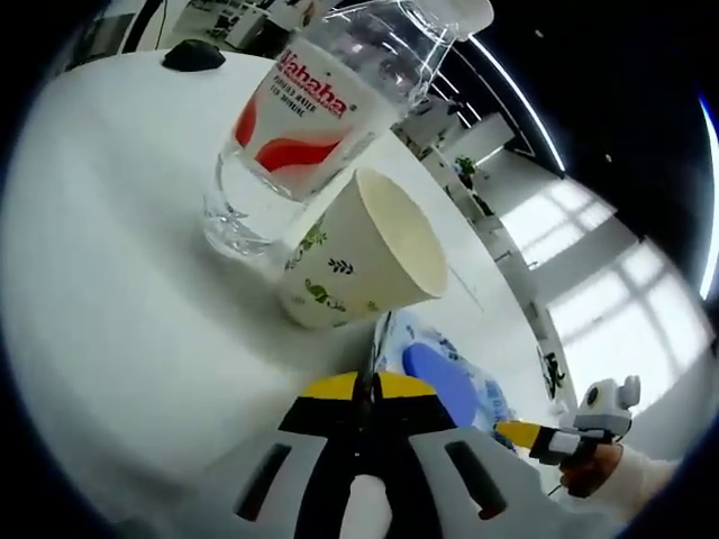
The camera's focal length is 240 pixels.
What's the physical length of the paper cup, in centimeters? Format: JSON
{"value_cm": 8.8}

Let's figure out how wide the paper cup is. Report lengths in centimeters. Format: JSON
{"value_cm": 5.8}

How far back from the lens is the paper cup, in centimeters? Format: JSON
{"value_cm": 9.0}

